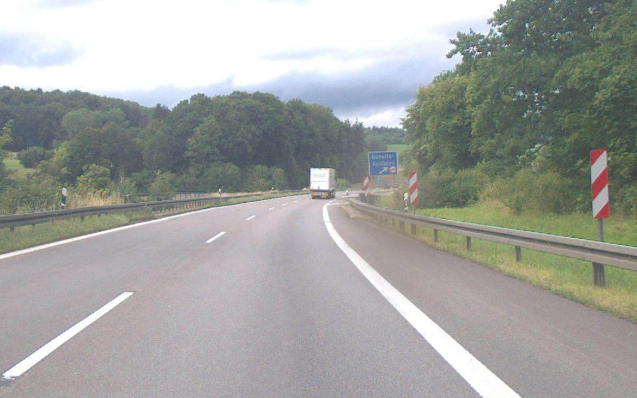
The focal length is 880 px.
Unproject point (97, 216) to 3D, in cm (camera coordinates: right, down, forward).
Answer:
(-881, 66, 3484)

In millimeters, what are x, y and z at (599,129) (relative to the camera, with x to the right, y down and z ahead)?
(8890, -2103, 28206)

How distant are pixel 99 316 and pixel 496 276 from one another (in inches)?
315

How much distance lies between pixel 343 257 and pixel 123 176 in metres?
48.0

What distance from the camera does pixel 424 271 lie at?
1678 centimetres

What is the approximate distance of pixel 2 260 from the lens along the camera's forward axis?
58.1 feet

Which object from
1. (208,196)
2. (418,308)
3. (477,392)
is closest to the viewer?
(477,392)

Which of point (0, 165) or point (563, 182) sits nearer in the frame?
point (563, 182)

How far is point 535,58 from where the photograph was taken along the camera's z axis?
3029 centimetres

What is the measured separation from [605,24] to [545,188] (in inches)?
360

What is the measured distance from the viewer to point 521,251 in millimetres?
17536

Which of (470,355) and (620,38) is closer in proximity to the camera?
(470,355)

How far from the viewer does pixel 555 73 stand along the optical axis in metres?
29.4

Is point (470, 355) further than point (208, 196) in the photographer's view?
No

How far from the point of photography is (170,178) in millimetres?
67545

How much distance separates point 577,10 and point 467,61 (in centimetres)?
500

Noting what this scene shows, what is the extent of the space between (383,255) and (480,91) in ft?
42.0

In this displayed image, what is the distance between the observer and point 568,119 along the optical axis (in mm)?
27553

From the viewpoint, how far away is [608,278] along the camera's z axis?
14030 millimetres

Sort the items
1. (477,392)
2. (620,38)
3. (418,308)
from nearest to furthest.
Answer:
(477,392) → (418,308) → (620,38)

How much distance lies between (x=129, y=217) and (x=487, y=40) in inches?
660

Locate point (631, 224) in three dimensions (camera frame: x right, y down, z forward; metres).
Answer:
(8.62, 0.68, 24.63)

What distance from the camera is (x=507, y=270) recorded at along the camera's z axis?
16.5m
